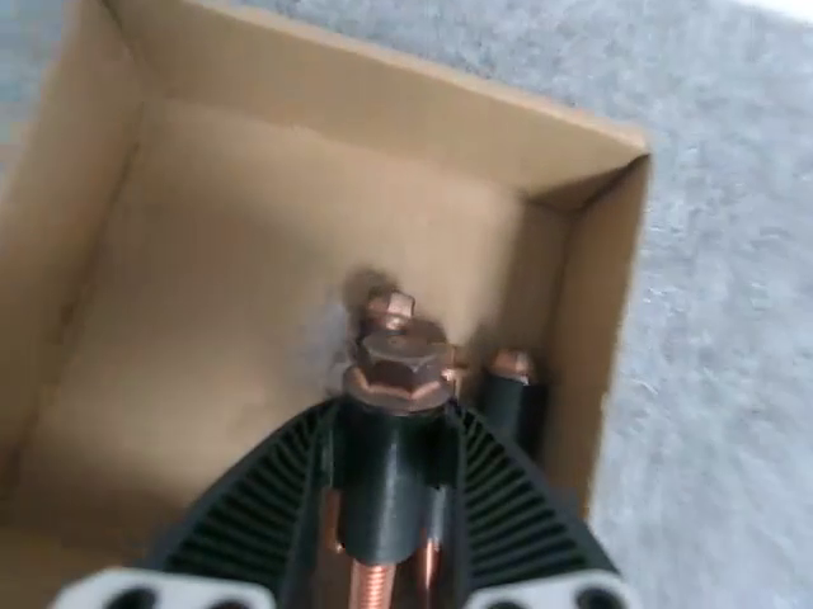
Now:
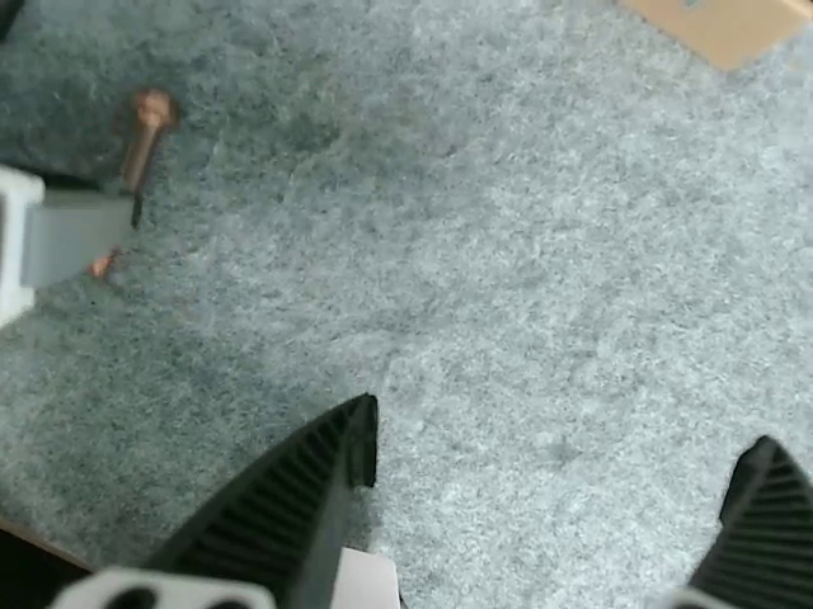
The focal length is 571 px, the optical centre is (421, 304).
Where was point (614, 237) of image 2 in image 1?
out of view
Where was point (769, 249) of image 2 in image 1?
out of view
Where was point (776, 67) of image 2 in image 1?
out of view
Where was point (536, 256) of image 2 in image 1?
out of view
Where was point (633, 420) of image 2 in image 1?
out of view
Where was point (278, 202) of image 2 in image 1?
out of view
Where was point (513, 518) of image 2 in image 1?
out of view
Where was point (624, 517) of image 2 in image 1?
out of view
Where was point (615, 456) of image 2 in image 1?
out of view
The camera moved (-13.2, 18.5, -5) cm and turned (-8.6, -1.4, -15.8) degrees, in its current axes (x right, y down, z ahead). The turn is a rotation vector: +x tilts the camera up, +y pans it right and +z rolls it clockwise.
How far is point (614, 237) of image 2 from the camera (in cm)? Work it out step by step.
In image 1: out of view, so can't triangulate
Estimated depth ≈ 23.9 cm
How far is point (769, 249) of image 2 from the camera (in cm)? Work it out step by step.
In image 1: out of view, so can't triangulate
Estimated depth ≈ 24.6 cm
